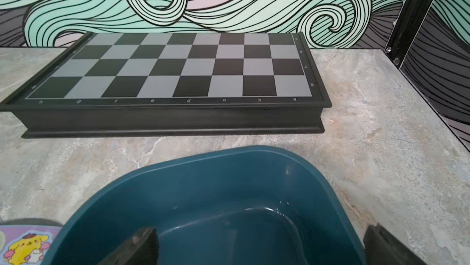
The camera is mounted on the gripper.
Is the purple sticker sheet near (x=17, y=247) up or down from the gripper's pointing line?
down
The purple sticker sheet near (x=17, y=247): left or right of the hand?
left
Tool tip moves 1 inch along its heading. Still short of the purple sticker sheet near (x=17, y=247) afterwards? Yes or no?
yes
